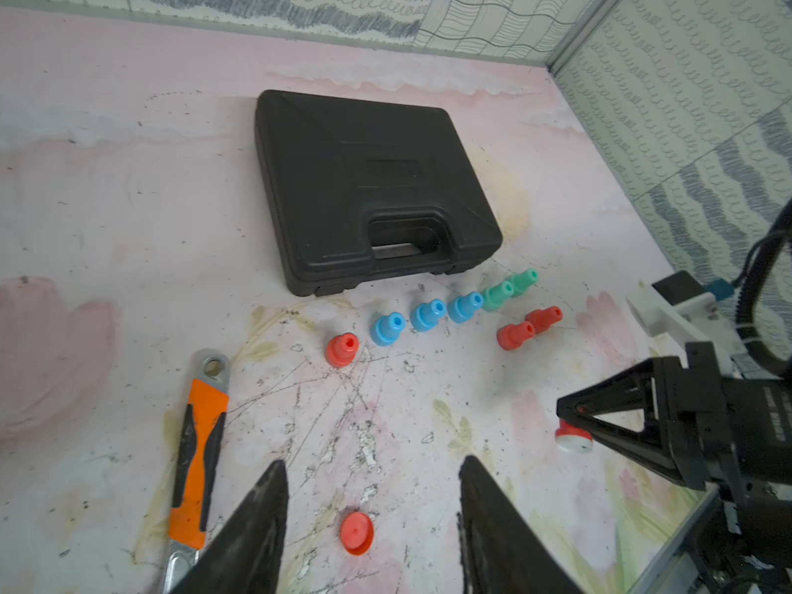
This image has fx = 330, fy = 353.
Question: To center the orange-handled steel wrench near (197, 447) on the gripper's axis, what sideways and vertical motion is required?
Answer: Left by 12.5 cm / down by 11.2 cm

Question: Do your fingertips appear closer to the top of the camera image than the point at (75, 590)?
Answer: Yes

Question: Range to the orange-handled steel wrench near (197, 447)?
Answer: Around 23.5 cm

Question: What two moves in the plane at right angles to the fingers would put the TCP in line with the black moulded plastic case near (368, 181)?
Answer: Left by 0.6 cm / up by 3.0 cm

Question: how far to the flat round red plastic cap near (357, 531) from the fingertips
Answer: Around 21.0 cm

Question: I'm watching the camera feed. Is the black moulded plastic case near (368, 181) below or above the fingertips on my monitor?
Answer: Above

